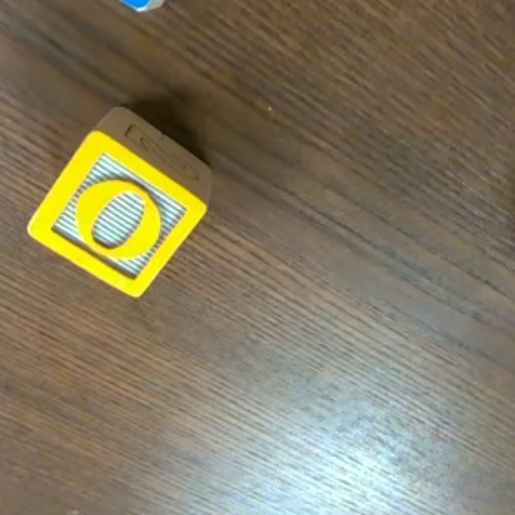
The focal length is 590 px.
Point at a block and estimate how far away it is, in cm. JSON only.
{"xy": [121, 212], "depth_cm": 13.3}
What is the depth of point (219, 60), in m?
0.150
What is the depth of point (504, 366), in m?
0.192
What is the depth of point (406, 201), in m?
0.168
